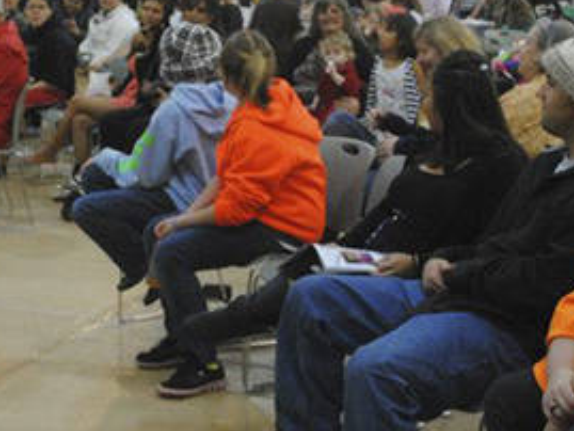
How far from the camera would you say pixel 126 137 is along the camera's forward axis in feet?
24.1

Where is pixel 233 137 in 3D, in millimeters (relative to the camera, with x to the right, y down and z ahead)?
(-182, -265, 4272)

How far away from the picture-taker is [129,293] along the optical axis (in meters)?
5.77

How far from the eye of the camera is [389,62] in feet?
21.4

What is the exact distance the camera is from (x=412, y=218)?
3595 millimetres

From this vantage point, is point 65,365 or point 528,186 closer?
point 528,186

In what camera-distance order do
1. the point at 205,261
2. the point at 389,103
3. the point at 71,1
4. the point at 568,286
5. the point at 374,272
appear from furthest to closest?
the point at 71,1, the point at 389,103, the point at 205,261, the point at 374,272, the point at 568,286

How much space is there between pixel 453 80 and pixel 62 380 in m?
1.91

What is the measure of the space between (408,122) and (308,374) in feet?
9.20

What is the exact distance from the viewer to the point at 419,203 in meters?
3.57

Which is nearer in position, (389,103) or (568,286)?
(568,286)

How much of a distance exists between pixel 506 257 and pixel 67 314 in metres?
2.76

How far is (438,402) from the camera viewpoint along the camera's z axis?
9.94 ft

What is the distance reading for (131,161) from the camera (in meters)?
4.98

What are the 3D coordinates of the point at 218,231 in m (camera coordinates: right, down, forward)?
(-0.24, 0.06, 4.33)

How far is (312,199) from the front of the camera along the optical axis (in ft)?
14.3

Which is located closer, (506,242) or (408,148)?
(506,242)

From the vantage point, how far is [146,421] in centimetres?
421

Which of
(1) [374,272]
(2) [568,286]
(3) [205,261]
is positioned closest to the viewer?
(2) [568,286]

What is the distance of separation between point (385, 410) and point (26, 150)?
6.26m

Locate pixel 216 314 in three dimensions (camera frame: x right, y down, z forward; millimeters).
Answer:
(-220, 309, 3926)

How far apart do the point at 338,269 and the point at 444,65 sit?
0.65 m

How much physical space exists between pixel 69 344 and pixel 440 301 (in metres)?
2.17
